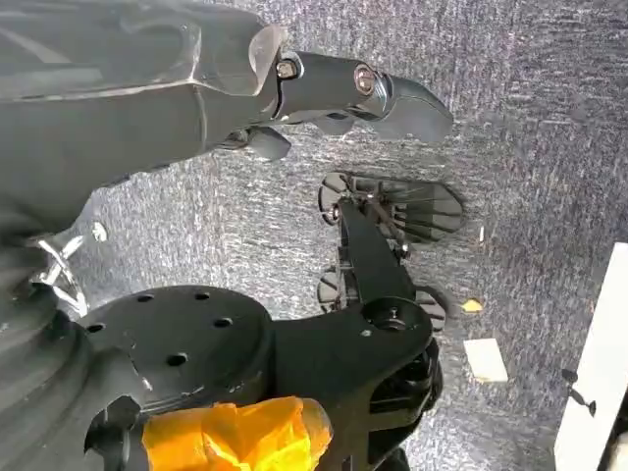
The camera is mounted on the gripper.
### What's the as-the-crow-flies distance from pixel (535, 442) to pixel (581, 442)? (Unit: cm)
Roughly 11.3 centimeters.

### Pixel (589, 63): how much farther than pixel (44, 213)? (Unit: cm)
Roughly 29.8 centimeters.

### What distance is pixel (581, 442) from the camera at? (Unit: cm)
Roughly 43.1 centimeters.

